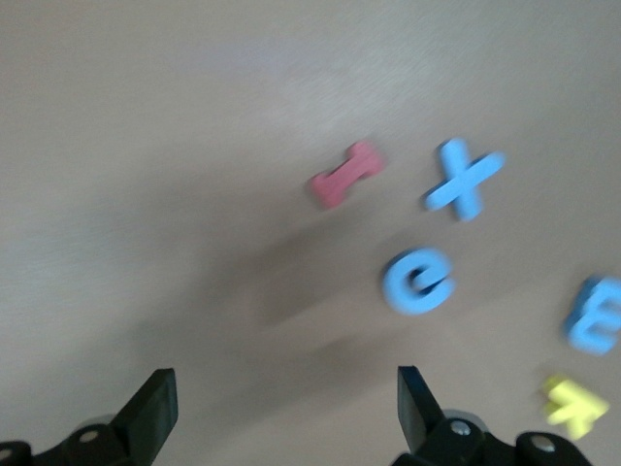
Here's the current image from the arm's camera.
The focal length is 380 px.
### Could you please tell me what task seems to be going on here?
A gripper seems to be positioned to pick up or sort letter-shaped pieces.

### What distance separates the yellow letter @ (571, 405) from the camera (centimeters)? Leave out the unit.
20.3

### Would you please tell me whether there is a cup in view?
No, there is no cup in view.

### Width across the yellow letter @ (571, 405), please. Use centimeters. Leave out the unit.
3.4

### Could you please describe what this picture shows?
Several colourful letter-shaped pieces in pink, blue and yellow lie on a plain, light greyish surface, with two black gripper fingers visible at the bottom edge.

